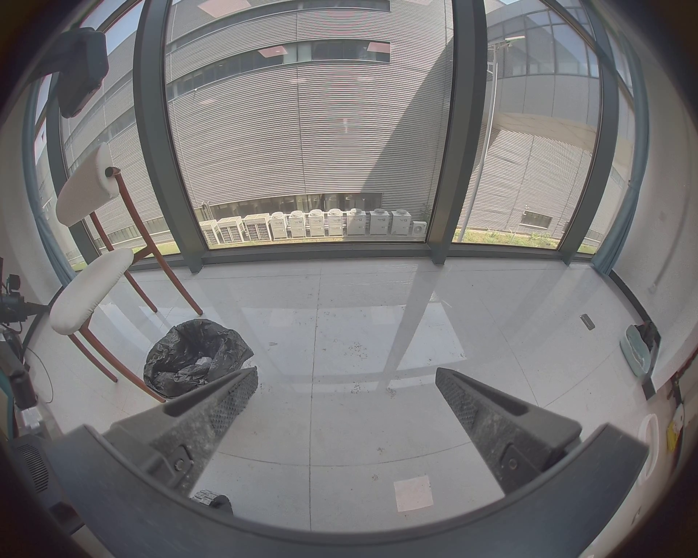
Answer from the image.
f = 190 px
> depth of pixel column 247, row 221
98.9 cm
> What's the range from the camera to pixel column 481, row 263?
103.4 cm
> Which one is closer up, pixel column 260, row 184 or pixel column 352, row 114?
pixel column 352, row 114
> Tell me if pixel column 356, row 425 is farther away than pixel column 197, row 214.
no
